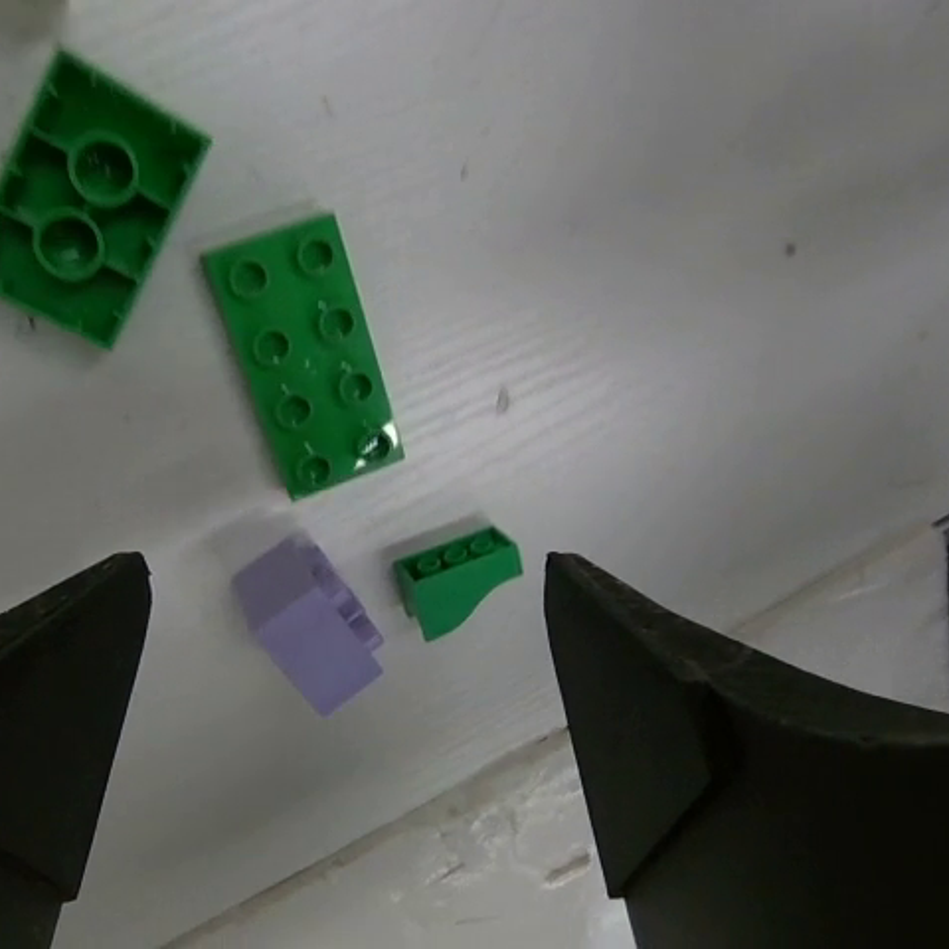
Want the green studded plate near <303, 350> closer to the image centre? Push it from which side, left or right?
left
If something struck the upturned green plate near <86, 194> on its left as seen in the photo, would the upturned green plate near <86, 194> move toward the middle or the edge of the frame?
the middle
To crop the lilac brick near <309, 623> out of this picture while leaving the small green curved brick near <459, 582> in, which edge, right or left, should the crop come from?
left
Suppose the lilac brick near <309, 623> slid a tiny bit right within the picture. Would its on-screen distance from the small green curved brick near <459, 582> grow?
no
